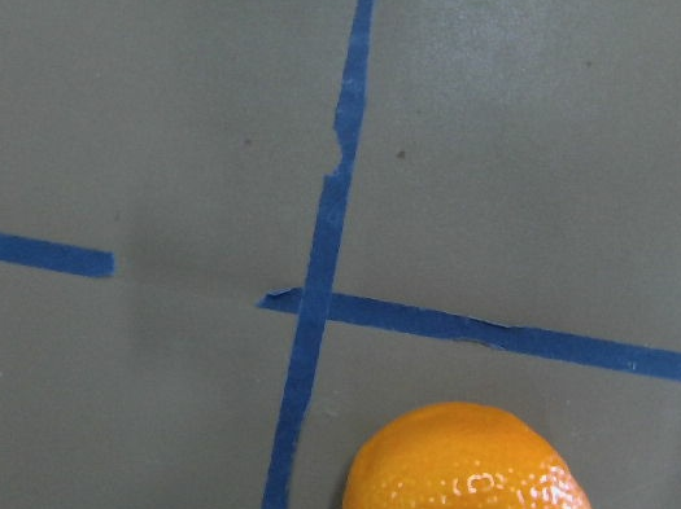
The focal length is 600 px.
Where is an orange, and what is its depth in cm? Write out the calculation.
Location: (470, 483)
Edges: (348, 479), (573, 479)
Apparent span = 573 - 348 = 225 px
Actual span ≈ 6.6 cm
Distance = focal length × actual span / apparent span = 600 × 6.6 / 225 = 17.6 cm
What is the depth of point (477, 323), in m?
0.21
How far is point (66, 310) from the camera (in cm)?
21.3
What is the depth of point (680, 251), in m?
0.21
